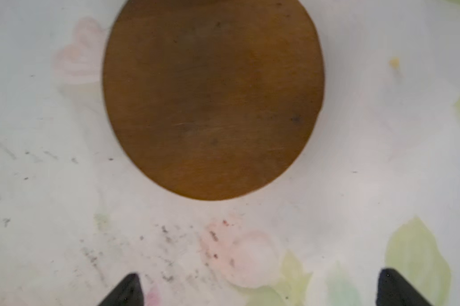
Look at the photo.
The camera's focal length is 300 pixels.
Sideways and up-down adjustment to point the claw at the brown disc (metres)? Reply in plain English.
In the wrist camera view, aligning the jaws with the brown disc takes a move of 0.020 metres left and 0.041 metres up.
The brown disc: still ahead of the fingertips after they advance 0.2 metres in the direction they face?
no
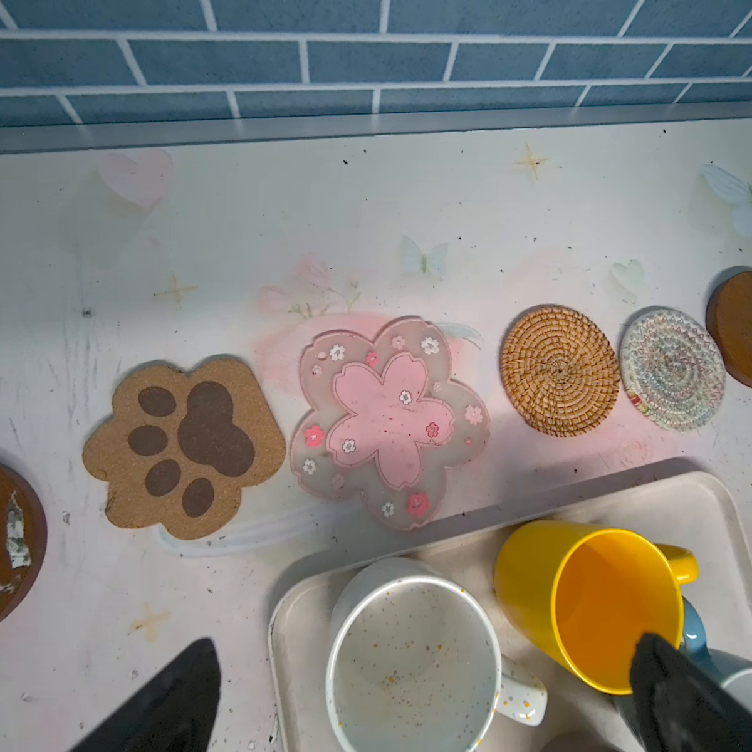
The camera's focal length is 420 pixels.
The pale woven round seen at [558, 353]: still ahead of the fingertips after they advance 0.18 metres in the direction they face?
yes
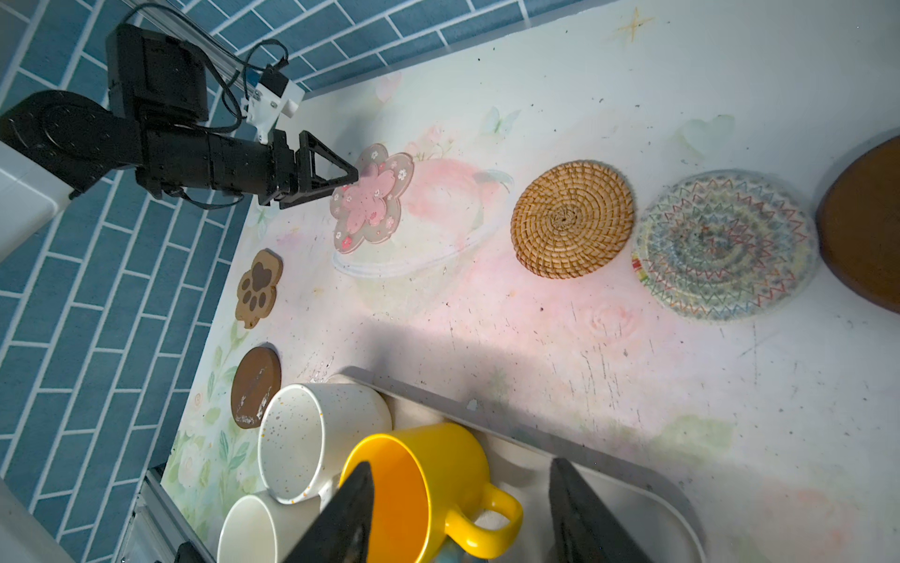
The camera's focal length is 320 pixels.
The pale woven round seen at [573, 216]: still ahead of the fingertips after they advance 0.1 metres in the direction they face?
yes
